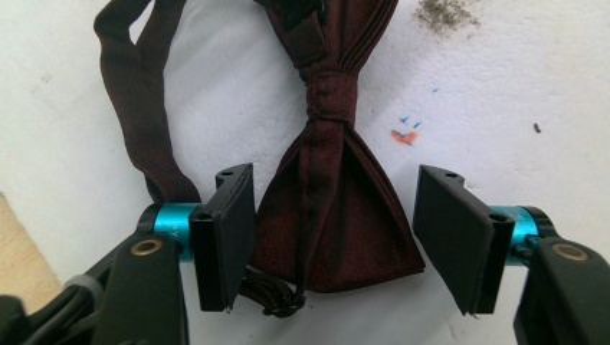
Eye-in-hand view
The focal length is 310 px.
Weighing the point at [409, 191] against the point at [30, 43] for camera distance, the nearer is the point at [409, 191].
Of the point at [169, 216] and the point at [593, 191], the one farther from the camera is the point at [593, 191].
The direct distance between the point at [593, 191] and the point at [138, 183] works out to 16 cm.
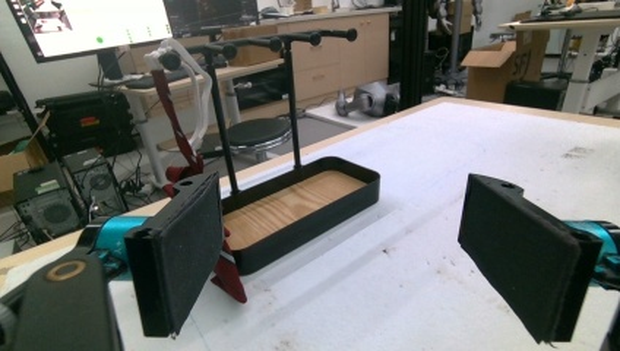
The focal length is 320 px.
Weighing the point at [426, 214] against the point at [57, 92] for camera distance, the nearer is the point at [426, 214].
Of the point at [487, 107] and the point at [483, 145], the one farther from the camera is the point at [487, 107].
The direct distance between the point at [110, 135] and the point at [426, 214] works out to 263 cm.
